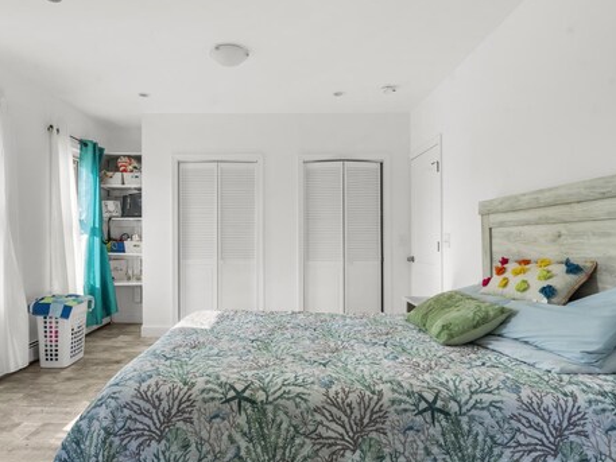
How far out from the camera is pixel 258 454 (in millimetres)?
1328

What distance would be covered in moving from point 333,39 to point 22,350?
343 centimetres

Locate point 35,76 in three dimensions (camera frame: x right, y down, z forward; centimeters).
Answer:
(-237, -135, 344)

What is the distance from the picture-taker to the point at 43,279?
12.4 feet

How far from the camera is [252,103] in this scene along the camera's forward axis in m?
4.31

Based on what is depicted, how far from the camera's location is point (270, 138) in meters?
4.64

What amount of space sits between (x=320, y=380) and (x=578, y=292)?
1.34m

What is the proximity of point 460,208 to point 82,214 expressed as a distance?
381 centimetres

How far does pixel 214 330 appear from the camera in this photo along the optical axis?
7.09 ft

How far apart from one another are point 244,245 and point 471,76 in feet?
9.02

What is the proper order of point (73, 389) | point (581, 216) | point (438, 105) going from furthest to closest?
1. point (438, 105)
2. point (73, 389)
3. point (581, 216)

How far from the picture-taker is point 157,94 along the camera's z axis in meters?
3.99

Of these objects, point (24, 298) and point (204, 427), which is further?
point (24, 298)

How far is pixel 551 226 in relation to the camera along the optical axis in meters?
2.24

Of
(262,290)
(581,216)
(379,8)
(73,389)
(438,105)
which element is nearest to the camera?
(581,216)

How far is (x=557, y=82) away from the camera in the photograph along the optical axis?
2225 millimetres

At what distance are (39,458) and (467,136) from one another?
3449 millimetres

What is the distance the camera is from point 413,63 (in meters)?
3.41

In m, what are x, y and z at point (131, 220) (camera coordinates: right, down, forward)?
(-2.28, -0.14, 5.21)

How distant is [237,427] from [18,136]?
3440 mm

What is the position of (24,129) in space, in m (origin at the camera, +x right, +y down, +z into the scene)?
(-2.53, -0.90, 3.53)

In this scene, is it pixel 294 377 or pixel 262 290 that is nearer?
pixel 294 377

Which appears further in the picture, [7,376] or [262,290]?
[262,290]
